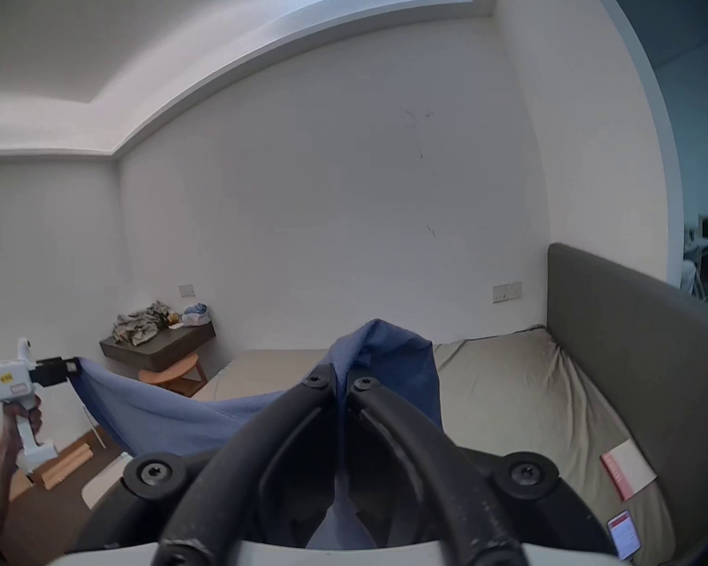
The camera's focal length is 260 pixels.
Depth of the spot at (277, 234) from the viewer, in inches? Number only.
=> 59.2
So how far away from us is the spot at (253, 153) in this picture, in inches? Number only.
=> 54.7
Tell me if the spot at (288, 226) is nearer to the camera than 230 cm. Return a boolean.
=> true
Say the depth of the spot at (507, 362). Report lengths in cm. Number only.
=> 112.9
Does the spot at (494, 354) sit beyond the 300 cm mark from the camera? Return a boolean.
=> false
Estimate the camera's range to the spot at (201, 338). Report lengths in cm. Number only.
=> 167.6
